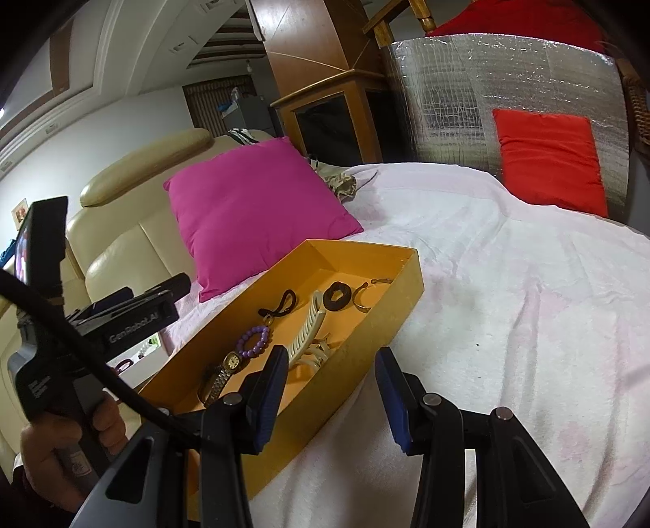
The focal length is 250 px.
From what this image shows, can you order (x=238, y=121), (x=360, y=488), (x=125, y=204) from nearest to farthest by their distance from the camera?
(x=360, y=488) < (x=125, y=204) < (x=238, y=121)

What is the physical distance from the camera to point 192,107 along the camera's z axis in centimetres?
303.5

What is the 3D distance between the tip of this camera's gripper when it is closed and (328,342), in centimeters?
15.6

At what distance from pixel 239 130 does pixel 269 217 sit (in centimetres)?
64.9

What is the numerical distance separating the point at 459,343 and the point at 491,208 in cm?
36.0

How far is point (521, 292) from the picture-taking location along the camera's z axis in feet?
0.83

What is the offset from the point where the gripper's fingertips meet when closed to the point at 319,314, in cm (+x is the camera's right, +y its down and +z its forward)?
(-0.8, -1.2, 7.4)

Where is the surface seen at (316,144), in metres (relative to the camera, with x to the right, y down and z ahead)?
(-0.051, -0.603, 0.948)

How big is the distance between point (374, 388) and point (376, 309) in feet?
0.25

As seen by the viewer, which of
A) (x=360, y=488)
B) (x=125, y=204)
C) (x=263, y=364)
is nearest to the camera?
(x=360, y=488)

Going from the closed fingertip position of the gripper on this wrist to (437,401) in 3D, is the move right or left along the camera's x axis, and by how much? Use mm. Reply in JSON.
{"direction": "right", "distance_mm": 37}

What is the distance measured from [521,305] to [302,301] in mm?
304

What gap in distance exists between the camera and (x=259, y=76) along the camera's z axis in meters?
3.72

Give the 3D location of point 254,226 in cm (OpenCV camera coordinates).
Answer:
(-14.7, -11.8, 47.7)

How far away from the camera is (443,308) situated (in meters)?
0.28

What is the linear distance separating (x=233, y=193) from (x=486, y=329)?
0.52 metres

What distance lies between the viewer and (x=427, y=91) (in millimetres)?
701

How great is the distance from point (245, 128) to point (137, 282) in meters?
4.07

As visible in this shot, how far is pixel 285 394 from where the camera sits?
24.5cm

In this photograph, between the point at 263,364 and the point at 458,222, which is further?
the point at 458,222

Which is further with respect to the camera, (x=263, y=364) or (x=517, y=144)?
(x=517, y=144)

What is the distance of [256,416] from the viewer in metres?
0.07

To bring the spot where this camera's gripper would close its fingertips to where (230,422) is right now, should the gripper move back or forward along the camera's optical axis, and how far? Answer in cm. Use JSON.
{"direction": "back", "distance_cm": 6.2}

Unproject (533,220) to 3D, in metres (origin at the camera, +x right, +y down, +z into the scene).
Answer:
(0.444, -0.140, 0.391)

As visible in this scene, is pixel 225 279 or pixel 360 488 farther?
pixel 225 279

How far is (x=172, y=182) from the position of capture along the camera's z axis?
0.51 meters

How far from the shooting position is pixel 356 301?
1.055ft
